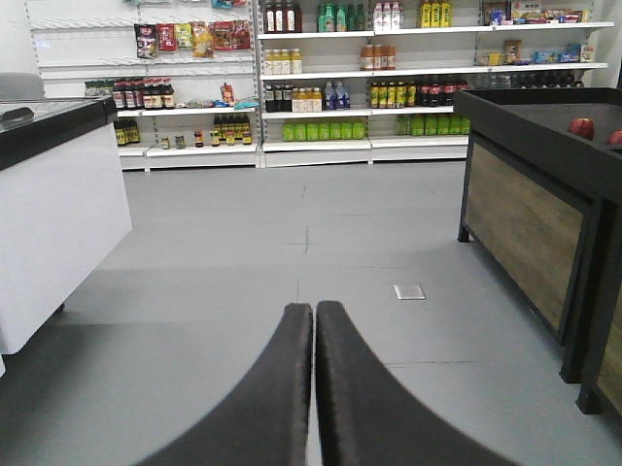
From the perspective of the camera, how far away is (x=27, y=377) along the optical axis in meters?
1.61

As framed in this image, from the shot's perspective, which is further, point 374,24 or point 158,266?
point 374,24

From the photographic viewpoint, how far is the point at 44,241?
1307mm

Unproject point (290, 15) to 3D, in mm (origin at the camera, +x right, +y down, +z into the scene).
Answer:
(-138, -1551, 3690)

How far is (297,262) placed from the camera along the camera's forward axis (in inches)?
91.53

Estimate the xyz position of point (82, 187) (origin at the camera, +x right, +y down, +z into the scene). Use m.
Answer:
(-0.709, -0.094, 1.521)

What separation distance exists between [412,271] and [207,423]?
2.21 meters

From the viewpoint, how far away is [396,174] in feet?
12.10

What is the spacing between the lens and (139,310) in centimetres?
197.7

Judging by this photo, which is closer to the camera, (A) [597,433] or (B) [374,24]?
(A) [597,433]

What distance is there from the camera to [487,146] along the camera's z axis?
2.04m

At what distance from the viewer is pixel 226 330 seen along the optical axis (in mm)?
1814

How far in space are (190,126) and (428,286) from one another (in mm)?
2889

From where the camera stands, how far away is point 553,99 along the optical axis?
2.29 metres

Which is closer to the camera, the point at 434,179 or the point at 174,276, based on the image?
the point at 174,276

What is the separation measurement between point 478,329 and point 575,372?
361 mm

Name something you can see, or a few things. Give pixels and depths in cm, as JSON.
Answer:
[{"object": "stocked shelves", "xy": [388, 77], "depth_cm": 406.2}, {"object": "dark display stand", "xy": [525, 204], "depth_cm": 171.7}]

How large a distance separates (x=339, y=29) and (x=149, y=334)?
9.310ft
